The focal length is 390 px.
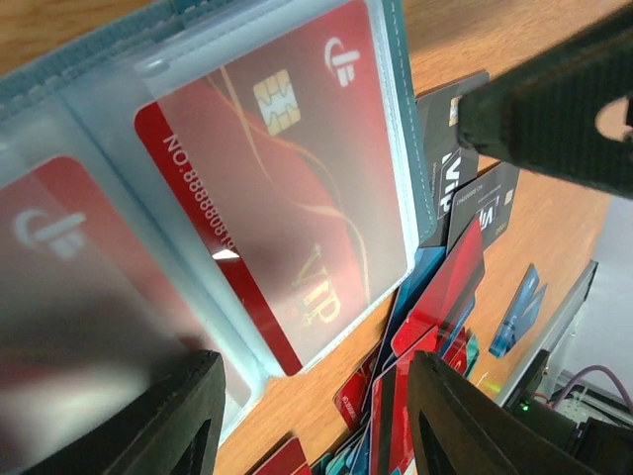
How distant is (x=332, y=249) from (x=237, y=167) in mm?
37

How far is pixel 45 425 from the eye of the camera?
0.242ft

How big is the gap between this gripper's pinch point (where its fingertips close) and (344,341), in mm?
64

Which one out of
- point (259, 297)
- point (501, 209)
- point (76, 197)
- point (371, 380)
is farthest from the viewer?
point (501, 209)

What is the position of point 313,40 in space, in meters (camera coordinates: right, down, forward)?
(0.000, -0.039, 0.078)

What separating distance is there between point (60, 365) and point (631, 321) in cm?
81.0

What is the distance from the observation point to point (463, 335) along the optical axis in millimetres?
244

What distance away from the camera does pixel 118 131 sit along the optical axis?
0.062 metres

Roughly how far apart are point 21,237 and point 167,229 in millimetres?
23

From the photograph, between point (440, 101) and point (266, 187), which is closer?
point (266, 187)

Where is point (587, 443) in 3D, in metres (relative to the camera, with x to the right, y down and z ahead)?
(0.296, 0.226, 0.414)

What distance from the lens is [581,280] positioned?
570 millimetres

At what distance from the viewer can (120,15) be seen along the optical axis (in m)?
0.067

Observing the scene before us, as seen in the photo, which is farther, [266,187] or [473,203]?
[473,203]

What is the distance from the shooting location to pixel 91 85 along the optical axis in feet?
0.193

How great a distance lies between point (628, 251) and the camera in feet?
1.917

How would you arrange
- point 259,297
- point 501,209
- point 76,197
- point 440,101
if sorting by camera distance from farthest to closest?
point 501,209
point 440,101
point 259,297
point 76,197

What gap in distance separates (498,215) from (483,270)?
0.112ft

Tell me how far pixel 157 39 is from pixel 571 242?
0.477m

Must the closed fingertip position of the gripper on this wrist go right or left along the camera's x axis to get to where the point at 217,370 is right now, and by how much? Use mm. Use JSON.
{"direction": "left", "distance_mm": 23}

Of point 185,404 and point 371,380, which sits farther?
point 371,380

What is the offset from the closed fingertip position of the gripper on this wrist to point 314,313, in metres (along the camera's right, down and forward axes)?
(0.000, -0.012, 0.013)

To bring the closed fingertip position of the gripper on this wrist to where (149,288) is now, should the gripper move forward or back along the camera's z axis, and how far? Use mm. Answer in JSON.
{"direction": "back", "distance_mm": 18}

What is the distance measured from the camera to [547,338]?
0.523 m

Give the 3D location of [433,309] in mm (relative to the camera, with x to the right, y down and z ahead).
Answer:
(60, 37, 193)

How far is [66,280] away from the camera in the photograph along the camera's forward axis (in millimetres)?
67

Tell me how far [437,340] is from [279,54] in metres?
0.180
